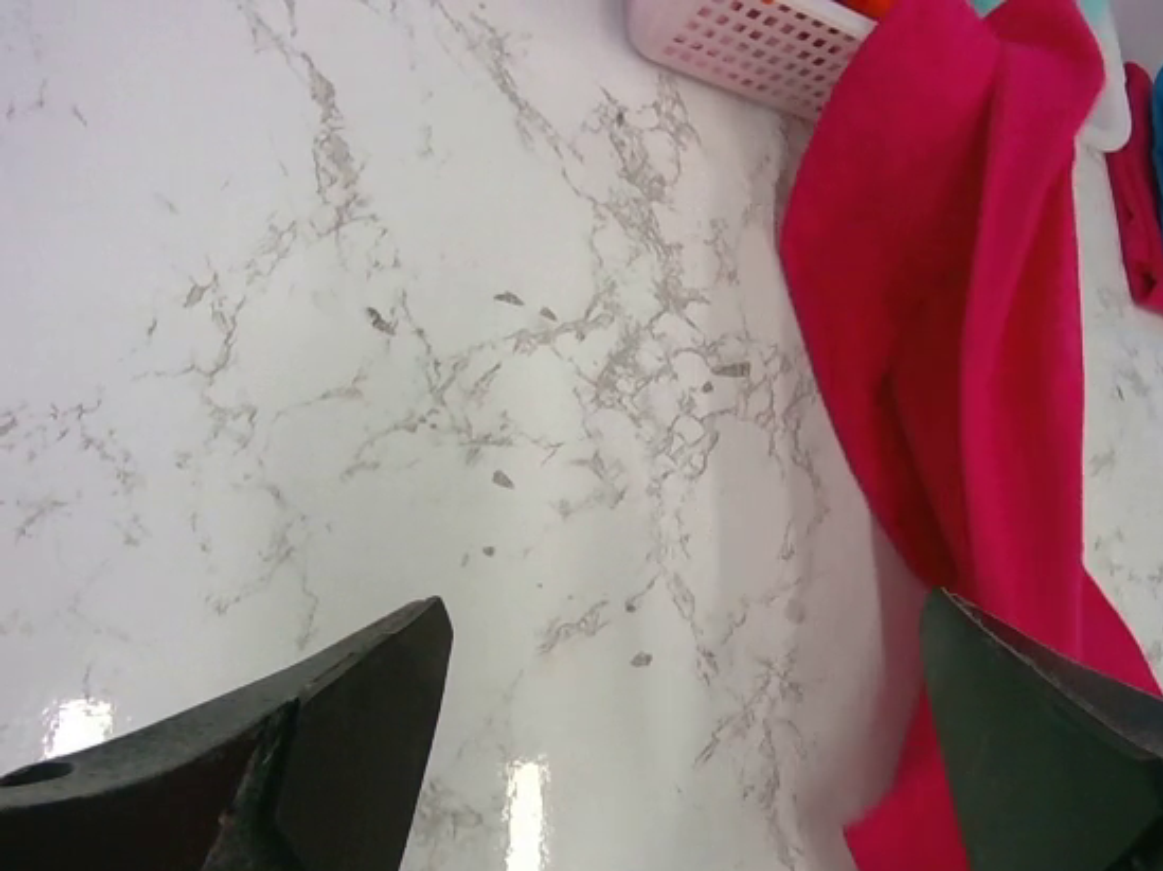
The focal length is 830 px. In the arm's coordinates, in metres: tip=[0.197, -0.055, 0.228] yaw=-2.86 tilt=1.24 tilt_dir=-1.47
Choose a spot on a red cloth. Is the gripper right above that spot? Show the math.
Red cloth: at (928, 244)
Going straight down, the gripper lands at: (430, 711)
Gap right in the image ~ 0.219 m
Gap up in the image ~ 0.242 m
Image right, in the arm's axes = (cos(yaw), sin(yaw)) = (cos(-2.86), sin(-2.86)) = (-0.961, -0.278)
Image up, in the arm's axes = (-sin(yaw), cos(yaw)) = (0.278, -0.961)
Move = gap right * image right + gap up * image up = 0.219 * (-0.961, -0.278) + 0.242 * (0.278, -0.961) = (-0.143, -0.293) m
Goal = tip + move = (0.197, -0.055) + (-0.143, -0.293) = (0.054, -0.348) m
Distance to move = sqrt((-0.143)**2 + (-0.293)**2) = 0.326 m
Lined up (within 0.02 m)? 0.326 >= 0.02, so no
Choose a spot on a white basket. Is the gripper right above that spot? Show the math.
White basket: at (774, 51)
Going straight down, the gripper lands at: (430, 711)
Gap right in the image ~ 0.142 m
Gap up in the image ~ 0.358 m
Image right, in the arm's axes = (cos(yaw), sin(yaw)) = (cos(-2.86), sin(-2.86)) = (-0.961, -0.278)
Image up, in the arm's axes = (-sin(yaw), cos(yaw)) = (0.278, -0.961)
Move = gap right * image right + gap up * image up = 0.142 * (-0.961, -0.278) + 0.358 * (0.278, -0.961) = (-0.037, -0.384) m
Goal = tip + move = (0.197, -0.055) + (-0.037, -0.384) = (0.160, -0.439) m
Distance to move = sqrt((-0.037)**2 + (-0.384)**2) = 0.386 m
Lined up (within 0.02 m)? 0.386 >= 0.02, so no
